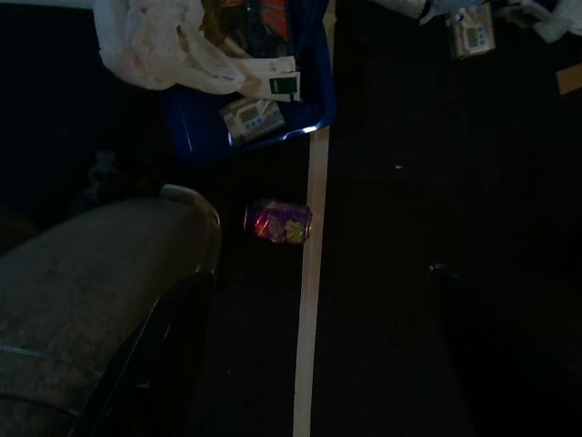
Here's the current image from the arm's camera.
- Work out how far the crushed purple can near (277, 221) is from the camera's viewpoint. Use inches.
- 22.3 in.
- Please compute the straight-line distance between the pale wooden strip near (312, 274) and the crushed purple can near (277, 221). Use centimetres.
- 12.5 cm.
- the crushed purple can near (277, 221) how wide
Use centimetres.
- 6.5 cm.
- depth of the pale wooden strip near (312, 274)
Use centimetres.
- 62.7 cm.
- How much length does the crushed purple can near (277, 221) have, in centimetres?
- 10.3 cm.
